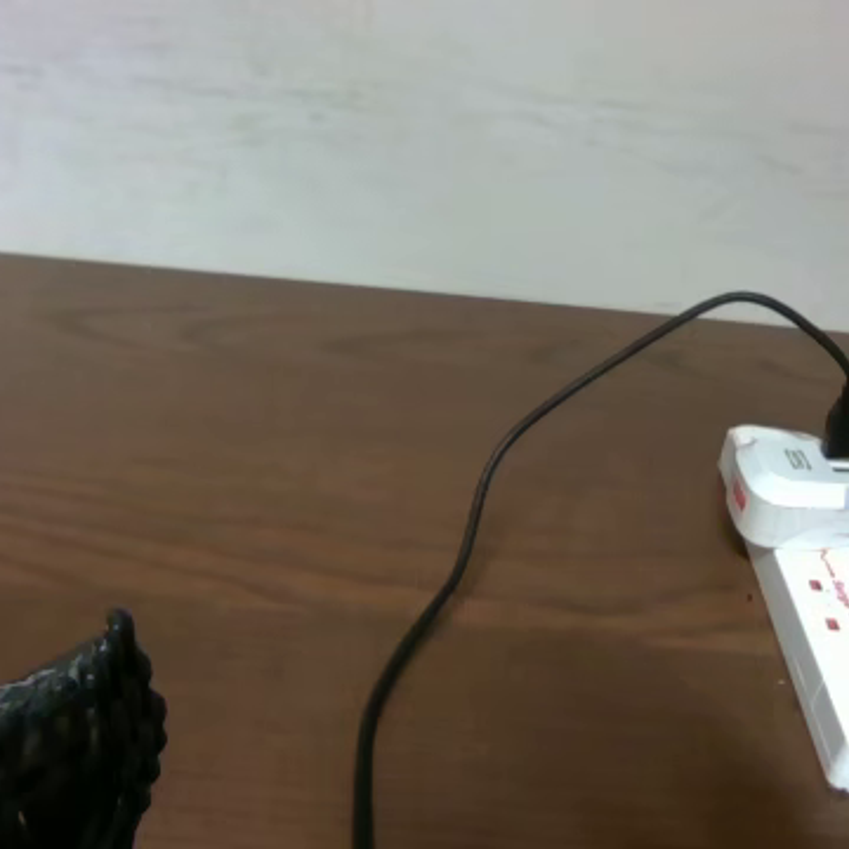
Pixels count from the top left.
How much reach is still needed along the approach axis to get level with the black plug? Answer in cm. -> 24
Euclidean distance, fingertips → the white adapter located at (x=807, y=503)? Answer in cm. -> 27
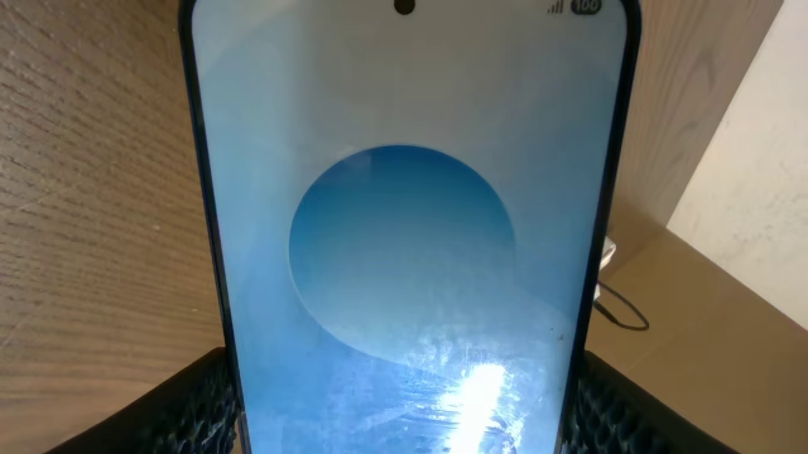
Euclidean distance, fingertips → the phone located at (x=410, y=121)? Answer in cm. -> 6
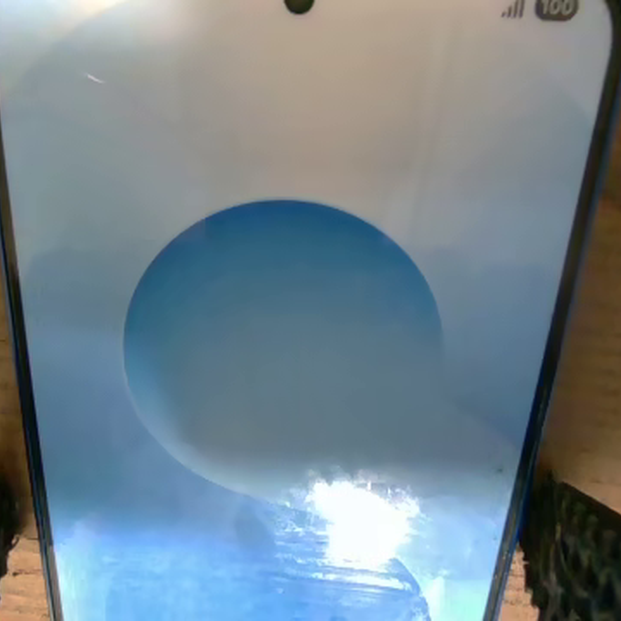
Euclidean distance, fingertips → the phone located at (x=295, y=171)? Answer in cm. -> 6
